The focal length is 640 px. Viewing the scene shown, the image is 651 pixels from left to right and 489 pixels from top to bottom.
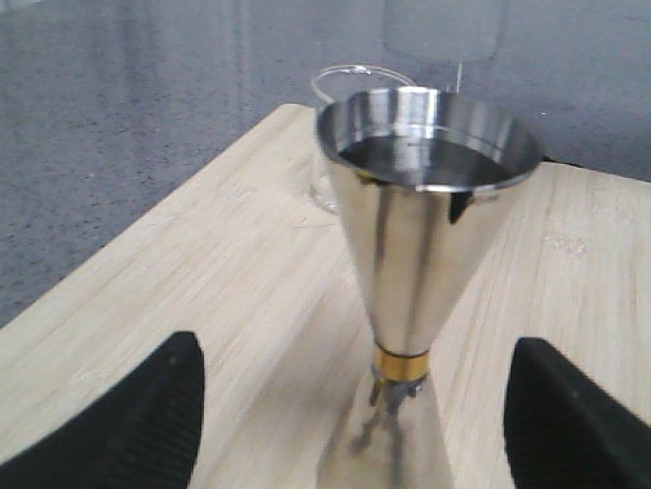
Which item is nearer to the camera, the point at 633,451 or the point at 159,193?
the point at 633,451

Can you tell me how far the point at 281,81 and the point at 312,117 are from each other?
112 millimetres

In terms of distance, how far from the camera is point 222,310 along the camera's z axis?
0.257m

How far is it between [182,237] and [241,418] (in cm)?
10.4

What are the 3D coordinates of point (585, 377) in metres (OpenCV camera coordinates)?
(0.040, 0.021, 0.099)

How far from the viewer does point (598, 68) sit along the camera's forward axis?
1.857 ft

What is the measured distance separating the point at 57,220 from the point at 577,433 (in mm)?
299

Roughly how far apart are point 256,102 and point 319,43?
0.147 metres

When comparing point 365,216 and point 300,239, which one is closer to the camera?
point 365,216

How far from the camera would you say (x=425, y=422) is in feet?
0.581

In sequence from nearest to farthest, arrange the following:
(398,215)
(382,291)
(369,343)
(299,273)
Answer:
(398,215), (382,291), (369,343), (299,273)

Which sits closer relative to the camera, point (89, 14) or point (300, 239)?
point (300, 239)

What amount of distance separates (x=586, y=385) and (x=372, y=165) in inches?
2.58

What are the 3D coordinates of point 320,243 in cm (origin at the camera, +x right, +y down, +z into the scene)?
(-0.2, 0.0, 29.6)

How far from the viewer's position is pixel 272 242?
0.967ft

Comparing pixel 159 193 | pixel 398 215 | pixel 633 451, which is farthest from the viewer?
pixel 159 193

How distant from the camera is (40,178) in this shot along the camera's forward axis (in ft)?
1.192

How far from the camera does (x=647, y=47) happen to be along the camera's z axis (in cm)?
62.5

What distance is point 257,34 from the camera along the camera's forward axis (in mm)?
588

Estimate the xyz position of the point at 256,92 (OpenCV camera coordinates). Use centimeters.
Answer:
(-5.2, -11.4, 47.9)

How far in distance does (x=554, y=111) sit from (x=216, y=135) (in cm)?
25.7

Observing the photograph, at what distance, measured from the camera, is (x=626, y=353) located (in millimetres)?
248

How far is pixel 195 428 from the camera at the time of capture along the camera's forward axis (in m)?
0.112
